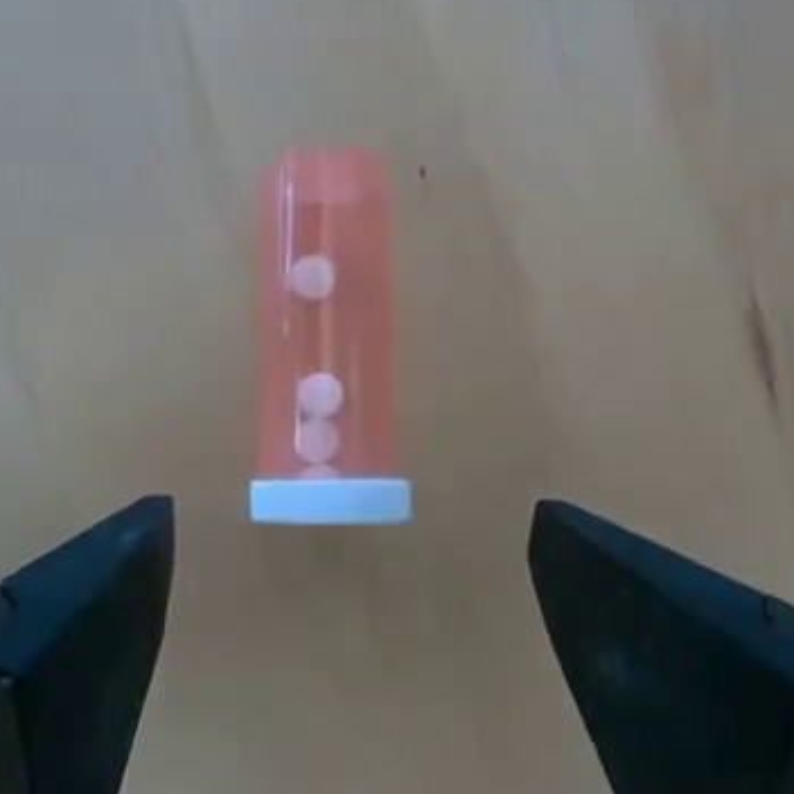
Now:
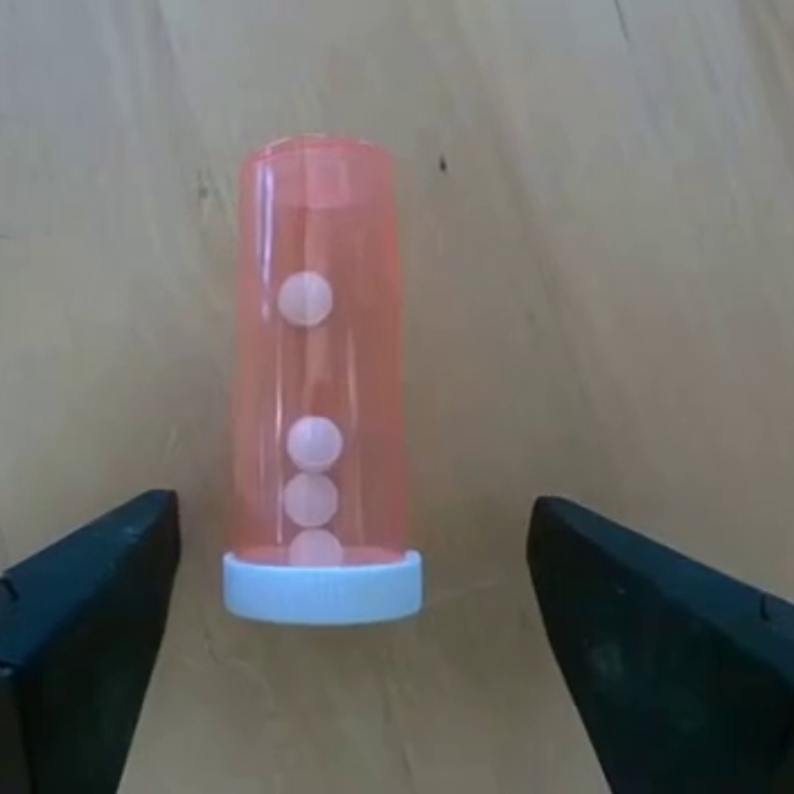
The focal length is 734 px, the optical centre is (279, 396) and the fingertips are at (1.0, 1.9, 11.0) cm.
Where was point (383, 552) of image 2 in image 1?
[377, 477]
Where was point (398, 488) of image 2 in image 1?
[388, 435]
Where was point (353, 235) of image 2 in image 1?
[354, 227]
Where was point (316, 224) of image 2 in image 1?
[325, 217]
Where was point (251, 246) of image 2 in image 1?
[273, 235]
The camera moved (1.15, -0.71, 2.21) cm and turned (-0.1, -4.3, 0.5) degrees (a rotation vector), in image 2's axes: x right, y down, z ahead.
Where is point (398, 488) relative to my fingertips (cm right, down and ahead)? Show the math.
Match in image 1: (388, 435)
Lens distortion: small
Without the rotation = (388, 435) rotated by (0.1, 4.3, -0.5) degrees = (445, 433)
Shift in y = 433 - 488 = -55 px
Pixels from centre = 433 - 396 = 37 px
Depth = (focal length * move down - pixels from centre * move ahead) / shift = (734 * (-0.71) - 37 * 2.21) / (-55) = (-521.14 - 81.77) / (-55) = -602.91 / (-55) = 11.0 cm
Right of the camera = (x - centre x) * depth / focal length = (398 - 279) * 11.0 / 734 = 1.8 cm
Down from the camera = (y - centre y) * depth / focal length = (488 - 396) * 11.0 / 734 = 1.4 cm
From the fingertips = (right, down, depth) - fingertips = (1.8, 1.4, 11.0) - (1.0, 1.9, 11.0) = (0.8, -0.5, 0.0) cm
Would closing now pinch that exact spot? yes
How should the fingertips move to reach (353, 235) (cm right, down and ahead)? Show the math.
Match in image 1: (354, 227)
Lens distortion: small
Without the rotation = (354, 227) rotated by (0.1, 4.3, -0.5) degrees = (409, 223)
Shift in x = 409 - 353 = 56 px
Pixels from centre = 409 - 279 = 130 px
Depth = (focal length * move right - pixels from centre * move ahead) / shift = (734 * 1.15 - 130 * 2.21) / 56 = (844.1 - 287.3) / 56 = 556.8 / 56 = 9.9 cm
Right of the camera = (x - centre x) * depth / focal length = (353 - 279) * 9.9 / 734 = 1.0 cm
Down from the camera = (y - centre y) * depth / focal length = (235 - 396) * 9.9 / 734 = -2.2 cm
From the fingertips = (right, down, depth) - fingertips = (1.0, -2.2, 9.9) - (1.0, 1.9, 11.0) = (0.0, -4.1, -1.1) cm
Would closing now pinch that exact spot? no
